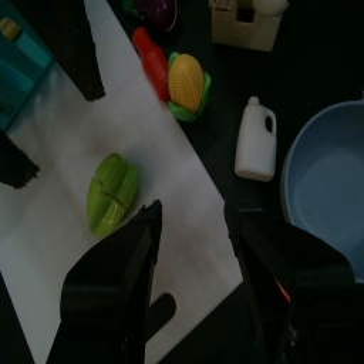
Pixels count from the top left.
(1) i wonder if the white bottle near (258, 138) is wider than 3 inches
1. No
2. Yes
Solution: 1.
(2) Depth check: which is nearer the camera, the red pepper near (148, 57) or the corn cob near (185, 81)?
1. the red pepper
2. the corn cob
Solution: 2.
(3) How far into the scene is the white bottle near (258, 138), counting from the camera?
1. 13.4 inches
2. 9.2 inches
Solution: 2.
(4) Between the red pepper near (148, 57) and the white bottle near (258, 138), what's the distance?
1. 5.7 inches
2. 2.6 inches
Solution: 1.
